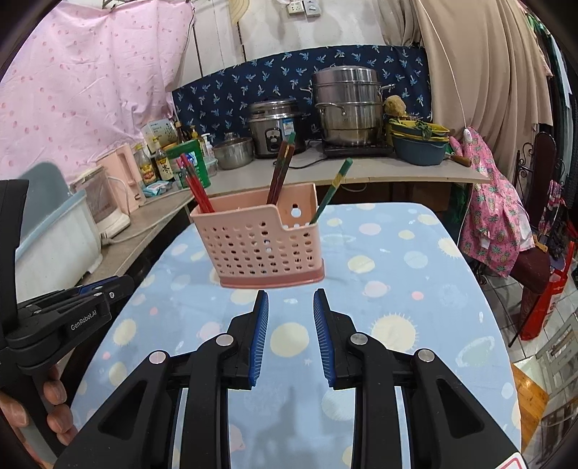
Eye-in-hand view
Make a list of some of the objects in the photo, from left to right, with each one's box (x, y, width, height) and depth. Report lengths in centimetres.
sauce bottle: [134, 143, 24, 43], 87.9 cm
sauce bottle: [153, 137, 21, 44], 91.5 cm
green box: [166, 140, 45, 48], 66.7 cm
chopsticks: [177, 153, 38, 60], 31.2 cm
pink plastic basket: [190, 184, 134, 105], 31.9 cm
silver cooking pot: [212, 133, 42, 37], 87.4 cm
silver rice cooker: [248, 98, 58, 60], 83.0 cm
chopsticks: [267, 132, 29, 73], 29.0 cm
chopsticks: [310, 158, 43, 67], 21.9 cm
stainless steel steamer pot: [312, 66, 81, 80], 66.5 cm
silver cooking pot: [315, 102, 68, 44], 71.6 cm
blue plastic basin: [392, 136, 55, 30], 64.7 cm

